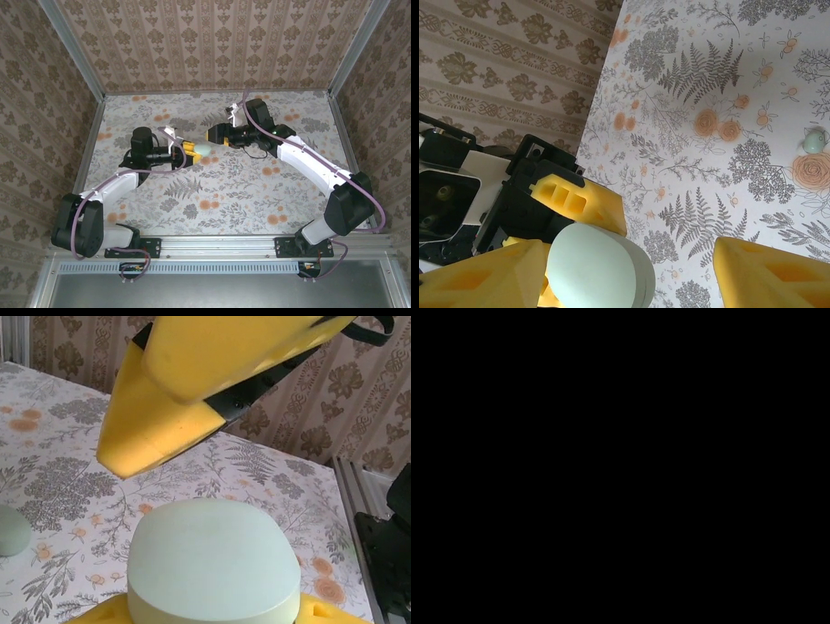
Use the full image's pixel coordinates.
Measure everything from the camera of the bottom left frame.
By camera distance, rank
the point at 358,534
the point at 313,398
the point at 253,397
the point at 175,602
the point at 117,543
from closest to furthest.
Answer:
the point at 175,602 → the point at 253,397 → the point at 117,543 → the point at 358,534 → the point at 313,398

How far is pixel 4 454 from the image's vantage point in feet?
1.567

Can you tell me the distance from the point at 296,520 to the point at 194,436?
40.6 centimetres

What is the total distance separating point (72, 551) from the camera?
1.214ft

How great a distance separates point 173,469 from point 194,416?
1.301ft

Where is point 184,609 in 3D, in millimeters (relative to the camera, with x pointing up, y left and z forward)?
(-26, 4, 64)

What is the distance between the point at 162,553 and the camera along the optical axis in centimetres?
7.7

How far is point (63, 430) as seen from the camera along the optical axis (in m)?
0.567

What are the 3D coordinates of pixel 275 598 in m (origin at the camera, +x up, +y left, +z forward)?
(-0.024, -0.013, 0.066)

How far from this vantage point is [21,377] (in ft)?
2.252

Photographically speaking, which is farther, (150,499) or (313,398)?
(313,398)

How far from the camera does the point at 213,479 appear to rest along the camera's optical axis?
56.4 cm

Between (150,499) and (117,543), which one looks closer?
(117,543)

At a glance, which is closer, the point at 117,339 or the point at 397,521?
the point at 397,521

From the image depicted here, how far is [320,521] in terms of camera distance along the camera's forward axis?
54.7 centimetres

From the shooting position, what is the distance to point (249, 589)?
2.64 inches

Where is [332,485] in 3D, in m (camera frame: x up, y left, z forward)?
(-0.030, -0.237, 0.657)

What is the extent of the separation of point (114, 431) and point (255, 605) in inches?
4.08

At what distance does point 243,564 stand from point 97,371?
31.09 inches

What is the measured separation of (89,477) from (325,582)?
0.336 metres

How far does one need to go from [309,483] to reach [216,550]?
1.953ft

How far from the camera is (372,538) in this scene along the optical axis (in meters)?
0.516

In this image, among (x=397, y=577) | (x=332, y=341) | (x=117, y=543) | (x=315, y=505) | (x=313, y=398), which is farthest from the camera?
(x=313, y=398)
